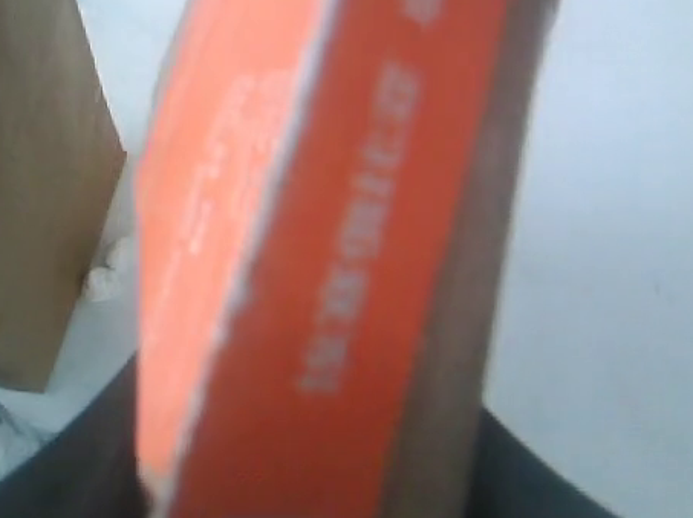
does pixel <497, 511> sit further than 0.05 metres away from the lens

Yep.

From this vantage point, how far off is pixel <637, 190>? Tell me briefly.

Looking through the camera, pixel <637, 190> is about 0.445 metres away.

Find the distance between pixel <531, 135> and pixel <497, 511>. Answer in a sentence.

Taking depth into account, pixel <531, 135> and pixel <497, 511> are 0.407 metres apart.

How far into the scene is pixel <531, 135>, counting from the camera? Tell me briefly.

Looking through the camera, pixel <531, 135> is about 0.457 metres away.

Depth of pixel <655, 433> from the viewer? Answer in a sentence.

The distance between the camera and pixel <655, 433> comes out to 0.388 metres.

